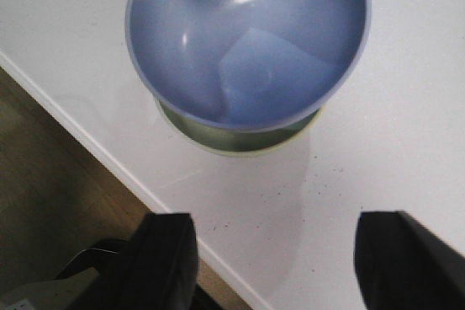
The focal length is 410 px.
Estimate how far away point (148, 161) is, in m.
0.344
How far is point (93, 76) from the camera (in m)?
0.371
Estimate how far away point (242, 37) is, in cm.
33.5
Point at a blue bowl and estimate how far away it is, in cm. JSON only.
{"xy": [244, 49], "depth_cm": 33.6}
